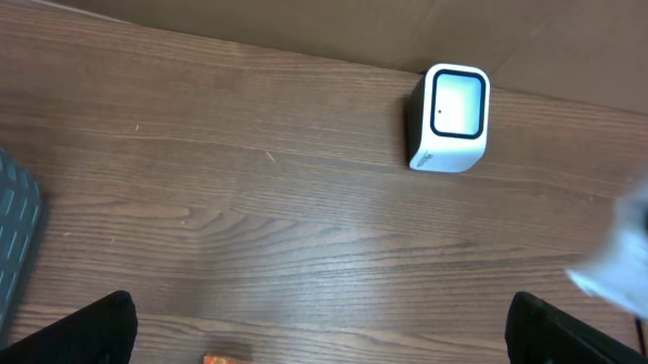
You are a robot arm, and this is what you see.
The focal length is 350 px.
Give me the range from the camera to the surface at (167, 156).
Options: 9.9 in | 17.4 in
17.4 in
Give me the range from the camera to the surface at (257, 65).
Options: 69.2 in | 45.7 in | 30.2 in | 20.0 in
20.0 in
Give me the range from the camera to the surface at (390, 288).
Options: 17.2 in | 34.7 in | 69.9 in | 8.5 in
17.2 in
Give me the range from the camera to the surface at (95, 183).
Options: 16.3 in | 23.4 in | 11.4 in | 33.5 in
16.3 in
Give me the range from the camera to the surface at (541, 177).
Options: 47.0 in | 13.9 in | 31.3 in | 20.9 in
20.9 in
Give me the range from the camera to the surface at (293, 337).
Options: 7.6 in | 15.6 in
15.6 in
